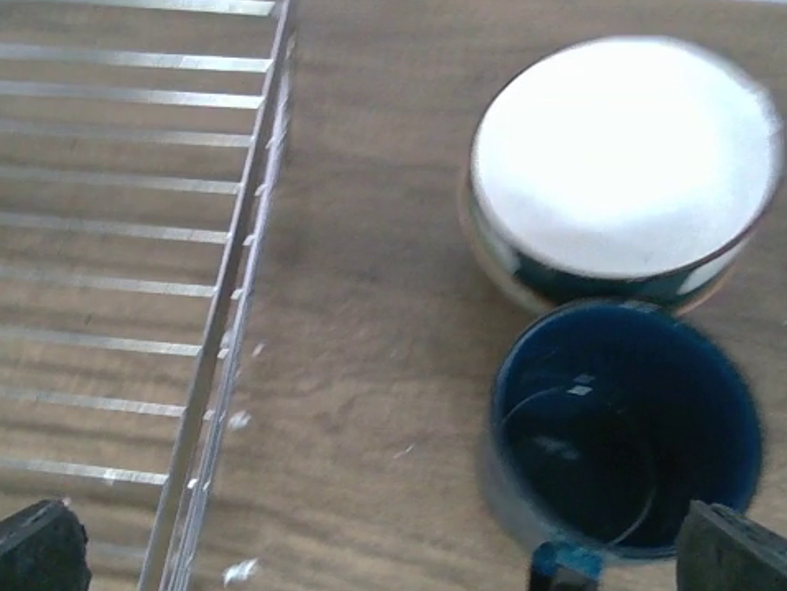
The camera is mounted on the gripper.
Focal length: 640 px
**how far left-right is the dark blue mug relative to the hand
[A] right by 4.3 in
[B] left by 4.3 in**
A

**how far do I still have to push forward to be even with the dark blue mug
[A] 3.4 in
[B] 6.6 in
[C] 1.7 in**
B

